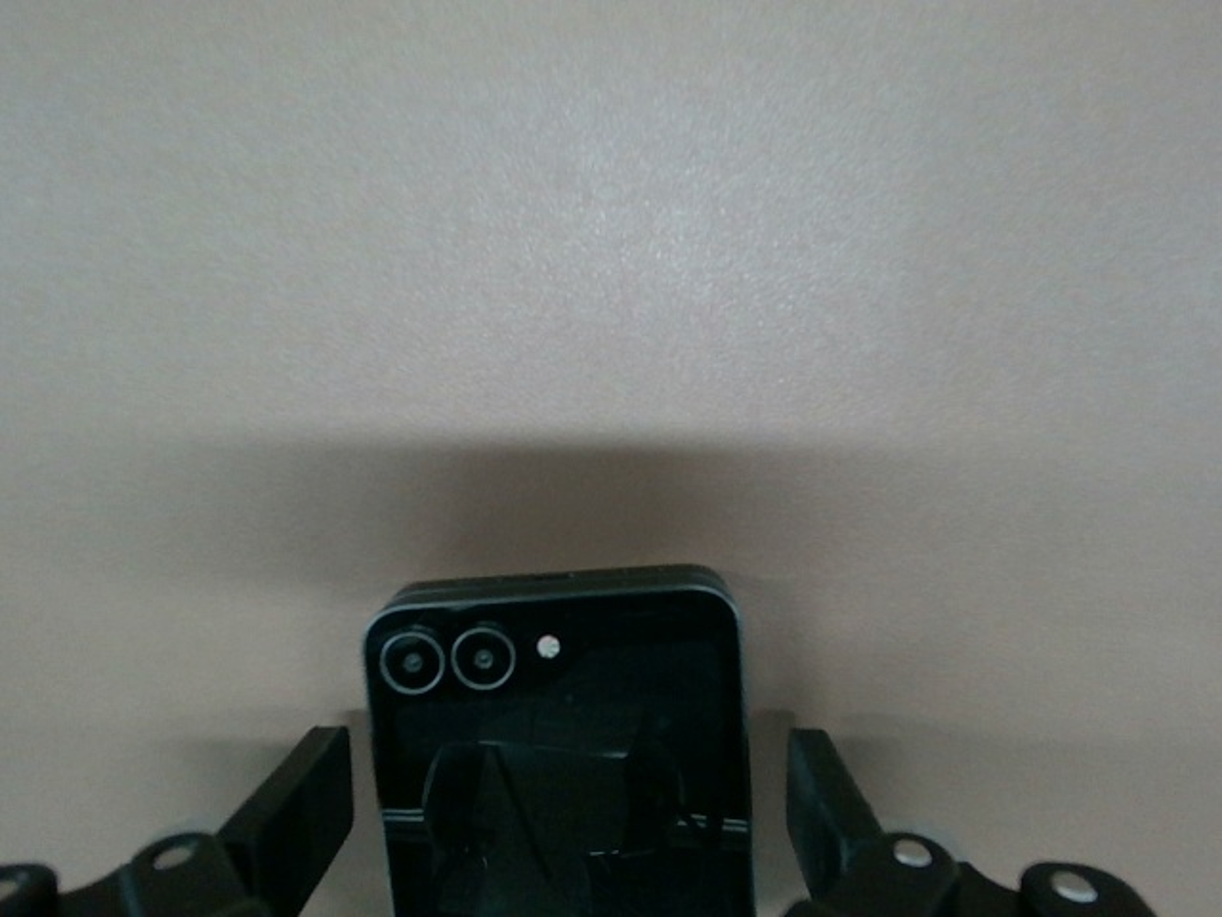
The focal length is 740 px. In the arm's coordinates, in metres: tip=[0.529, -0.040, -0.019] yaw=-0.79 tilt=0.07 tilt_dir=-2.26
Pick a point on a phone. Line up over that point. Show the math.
Phone: pixel (558, 721)
Going straight down, the gripper lands at: (570, 746)
Offset right in the image ≈ 0.001 m
Offset up in the image ≈ 0.023 m
Image right, in the arm's axes = (cos(yaw), sin(yaw)) = (cos(-0.79), sin(-0.79)) = (0.704, -0.710)
Image up, in the arm's axes = (-sin(yaw), cos(yaw)) = (0.710, 0.704)
Move = offset right * image right + offset up * image up = 0.001 * (0.704, -0.710) + 0.023 * (0.710, 0.704) = (0.017, 0.015) m
New position = tip + move = (0.529, -0.040) + (0.017, 0.015) = (0.546, -0.025) m
Length of the move = sqrt(0.017^2 + 0.015^2) = 0.023 m
Lined up already (within 0.02 m)? 0.023 >= 0.02, so no
